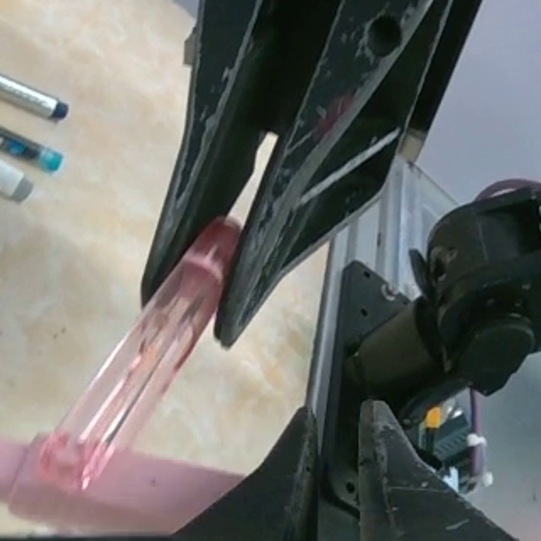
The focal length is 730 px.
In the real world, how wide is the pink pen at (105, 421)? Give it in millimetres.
13 millimetres
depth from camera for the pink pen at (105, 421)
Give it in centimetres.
13.3 centimetres
